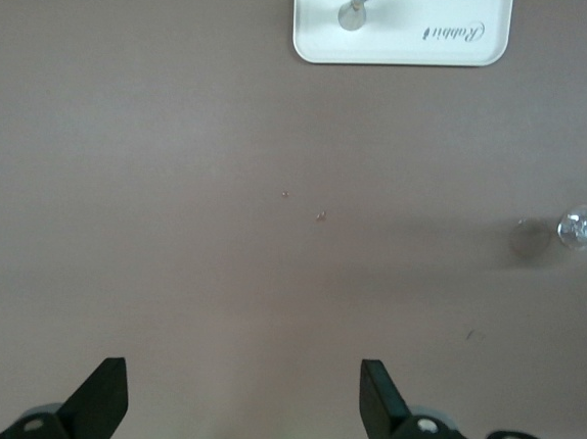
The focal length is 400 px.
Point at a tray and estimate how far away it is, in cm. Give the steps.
Position in the image: (398, 48)
Opposite edges: (292, 25), (509, 25)
Size in the image = 509 - 292 = 217 px
True size: about 31.2 cm
Distance = focal length * true size / size in the image = 400 * 31.2 / 217 = 57.5 cm
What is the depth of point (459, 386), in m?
0.667
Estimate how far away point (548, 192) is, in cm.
60.6
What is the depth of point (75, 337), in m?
0.684
